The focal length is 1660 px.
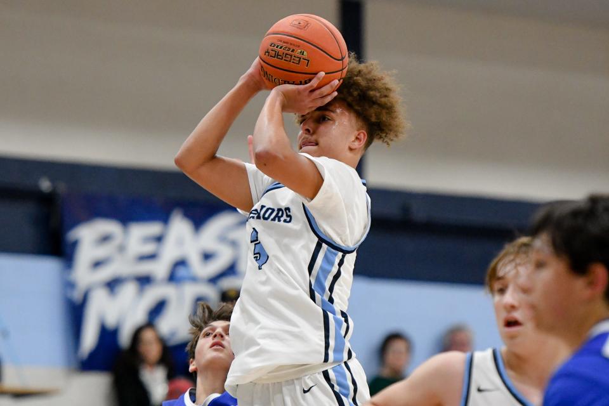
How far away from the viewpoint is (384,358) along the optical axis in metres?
18.5

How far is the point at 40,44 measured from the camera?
18.7m

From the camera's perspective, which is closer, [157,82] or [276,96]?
[276,96]

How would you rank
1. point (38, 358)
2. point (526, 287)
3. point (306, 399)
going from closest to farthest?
1. point (526, 287)
2. point (306, 399)
3. point (38, 358)

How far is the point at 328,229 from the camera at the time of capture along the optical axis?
632 cm

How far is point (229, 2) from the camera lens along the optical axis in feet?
66.1

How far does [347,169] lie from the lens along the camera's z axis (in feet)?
21.6

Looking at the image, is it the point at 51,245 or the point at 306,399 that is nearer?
the point at 306,399

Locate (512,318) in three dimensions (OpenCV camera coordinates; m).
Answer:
(0.72, 0.40, 5.77)

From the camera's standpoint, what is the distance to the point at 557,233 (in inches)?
146

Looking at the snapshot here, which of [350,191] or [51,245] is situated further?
[51,245]

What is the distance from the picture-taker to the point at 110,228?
58.7 ft

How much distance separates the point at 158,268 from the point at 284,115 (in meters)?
2.42

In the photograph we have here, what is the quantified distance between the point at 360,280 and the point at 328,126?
1244cm

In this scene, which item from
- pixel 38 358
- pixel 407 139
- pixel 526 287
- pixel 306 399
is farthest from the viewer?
pixel 407 139

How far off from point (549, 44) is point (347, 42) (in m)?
3.53

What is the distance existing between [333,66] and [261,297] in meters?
1.12

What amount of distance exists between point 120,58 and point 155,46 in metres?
0.50

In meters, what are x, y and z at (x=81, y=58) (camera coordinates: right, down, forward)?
(-2.53, -1.64, 18.83)

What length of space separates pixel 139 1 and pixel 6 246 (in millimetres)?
3571

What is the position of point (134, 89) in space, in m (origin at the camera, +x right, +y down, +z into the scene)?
(-1.96, -1.31, 19.13)

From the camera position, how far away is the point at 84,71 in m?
18.8

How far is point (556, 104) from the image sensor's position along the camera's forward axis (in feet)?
73.0
